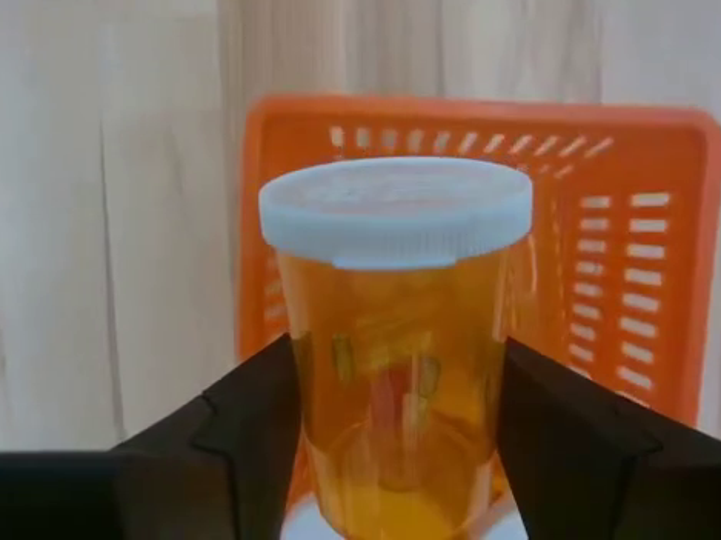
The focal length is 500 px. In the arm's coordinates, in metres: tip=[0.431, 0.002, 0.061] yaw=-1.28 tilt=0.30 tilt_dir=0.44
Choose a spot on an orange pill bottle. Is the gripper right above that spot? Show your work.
Orange pill bottle: at (398, 356)
Spot straight below the gripper: (394, 351)
Error right in the picture: about -0.001 m
Error up in the picture: about 0.007 m
Picture right, in the arm's axes = (cos(yaw), sin(yaw)) = (cos(-1.28), sin(-1.28)) = (0.287, -0.958)
Picture up, in the arm's axes = (-sin(yaw), cos(yaw)) = (0.958, 0.287)
Move = error right * picture right + error up * picture up = -0.001 * (0.287, -0.958) + 0.007 * (0.958, 0.287) = (0.006, 0.003) m
Target = tip + move = (0.431, 0.002) + (0.006, 0.003) = (0.437, 0.005) m
Length of the move = sqrt(0.006^2 + 0.003^2) = 0.007 m
Lined up (within 0.02 m)? 0.007 < 0.02, so yes
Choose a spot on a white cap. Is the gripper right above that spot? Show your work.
White cap: at (394, 210)
Spot straight below the gripper: (394, 351)
Error right in the picture: about -0.002 m
Error up in the picture: about 0.029 m
Picture right, in the arm's axes = (cos(yaw), sin(yaw)) = (cos(-1.28), sin(-1.28)) = (0.287, -0.958)
Picture up, in the arm's axes = (-sin(yaw), cos(yaw)) = (0.958, 0.287)
Move = error right * picture right + error up * picture up = -0.002 * (0.287, -0.958) + 0.029 * (0.958, 0.287) = (0.027, 0.010) m
Target = tip + move = (0.431, 0.002) + (0.027, 0.010) = (0.458, 0.012) m
Length of the move = sqrt(0.027^2 + 0.010^2) = 0.029 m
Lined up (within 0.02 m)? 0.029 >= 0.02, so no
